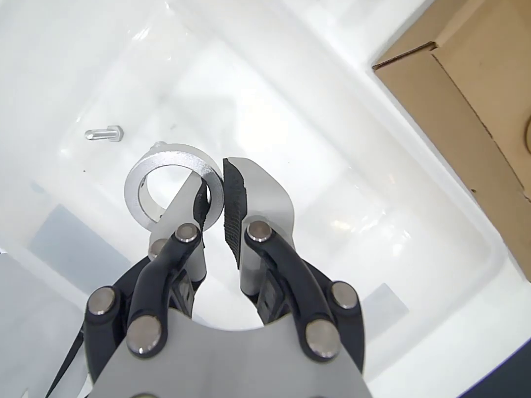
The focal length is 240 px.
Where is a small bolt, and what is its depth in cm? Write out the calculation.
Pixel: (104, 135)
Edges: (84, 133), (123, 133)
Span in pixels = 123 - 84 = 39 px
Physical span ≈ 3.1 cm
Distance from the camera = focal length · physical span / span in pixels = 240 · 3.1 / 39 = 19.1 cm
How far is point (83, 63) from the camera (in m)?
0.19
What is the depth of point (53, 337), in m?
0.24
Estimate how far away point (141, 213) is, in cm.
12.8
